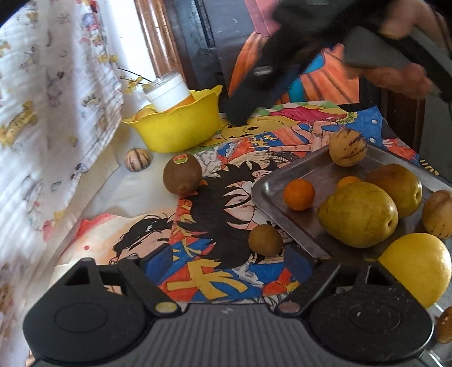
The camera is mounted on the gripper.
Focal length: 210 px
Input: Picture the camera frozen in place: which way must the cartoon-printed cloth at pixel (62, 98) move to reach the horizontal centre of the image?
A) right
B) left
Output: A
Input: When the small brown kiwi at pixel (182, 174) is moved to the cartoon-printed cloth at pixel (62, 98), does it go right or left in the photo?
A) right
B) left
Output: B
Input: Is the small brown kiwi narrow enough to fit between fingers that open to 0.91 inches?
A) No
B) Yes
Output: A
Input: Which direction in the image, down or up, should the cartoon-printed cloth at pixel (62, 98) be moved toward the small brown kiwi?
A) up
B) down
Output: B
